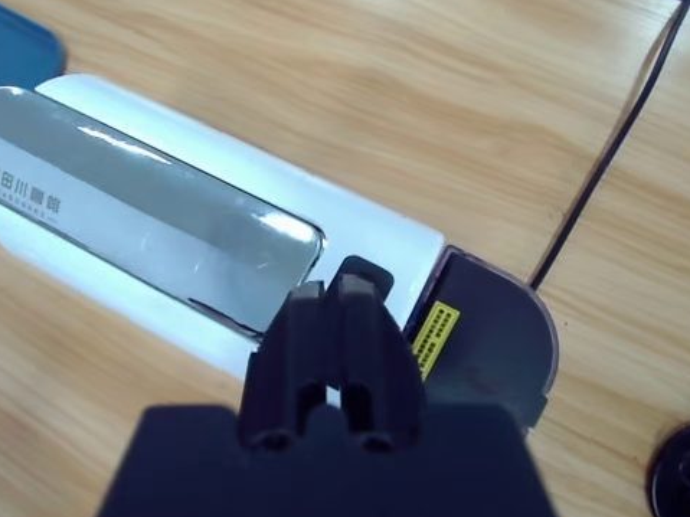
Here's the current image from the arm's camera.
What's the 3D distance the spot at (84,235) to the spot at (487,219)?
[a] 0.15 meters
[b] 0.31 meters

[b] 0.31 meters

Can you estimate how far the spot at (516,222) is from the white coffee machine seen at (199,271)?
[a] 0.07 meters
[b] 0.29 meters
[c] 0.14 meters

[b] 0.29 meters

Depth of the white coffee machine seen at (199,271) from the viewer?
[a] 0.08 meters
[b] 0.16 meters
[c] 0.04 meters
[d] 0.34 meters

[b] 0.16 meters

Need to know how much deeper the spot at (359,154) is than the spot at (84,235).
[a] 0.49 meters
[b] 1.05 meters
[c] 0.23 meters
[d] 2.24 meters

[c] 0.23 meters

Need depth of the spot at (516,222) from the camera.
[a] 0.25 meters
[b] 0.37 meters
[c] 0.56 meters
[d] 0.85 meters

[b] 0.37 meters

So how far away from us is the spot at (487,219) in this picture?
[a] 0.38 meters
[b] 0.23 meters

[a] 0.38 meters

